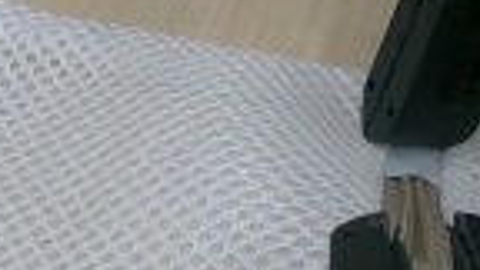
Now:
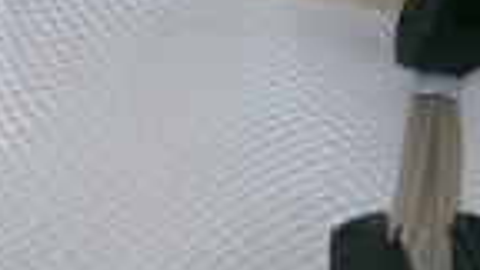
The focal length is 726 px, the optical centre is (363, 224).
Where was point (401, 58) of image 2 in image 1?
[369, 133]
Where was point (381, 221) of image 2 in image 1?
on the gripper
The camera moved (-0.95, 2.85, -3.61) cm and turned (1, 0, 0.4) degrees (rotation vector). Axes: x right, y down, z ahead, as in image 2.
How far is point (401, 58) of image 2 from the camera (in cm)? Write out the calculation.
Match in image 1: (369, 133)
Lens distortion: small
Corrected for the turn = (369, 133) rotated by (-1, 0, -0.4) degrees = (368, 146)
Shift in y = 146 - 58 = 88 px
Pixels from centre = 146 - 224 = -78 px
Depth = (focal length * move down - pixels from centre * move ahead) / shift = (726 * 2.85 - (-78) * (-3.61)) / 88 = (2069.1 - 281.58) / 88 = 1787.52 / 88 = 20.3 cm
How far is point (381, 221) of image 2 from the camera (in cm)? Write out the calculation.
Match in image 1: it moves with the camera, so can't triangulate
Depth ~ 11.5 cm
